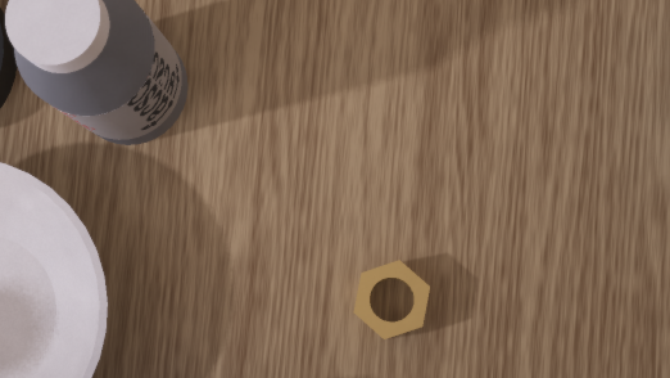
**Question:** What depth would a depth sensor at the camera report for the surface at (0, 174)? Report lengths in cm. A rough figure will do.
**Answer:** about 50 cm

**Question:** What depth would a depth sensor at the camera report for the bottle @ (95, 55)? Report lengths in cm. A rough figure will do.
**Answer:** about 42 cm

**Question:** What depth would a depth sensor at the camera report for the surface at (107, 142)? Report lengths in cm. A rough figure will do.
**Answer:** about 53 cm

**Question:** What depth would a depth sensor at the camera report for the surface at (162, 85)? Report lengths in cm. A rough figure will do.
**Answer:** about 48 cm

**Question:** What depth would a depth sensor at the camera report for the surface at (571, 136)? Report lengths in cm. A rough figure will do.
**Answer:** about 52 cm

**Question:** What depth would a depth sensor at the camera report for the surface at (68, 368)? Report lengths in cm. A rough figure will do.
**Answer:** about 50 cm

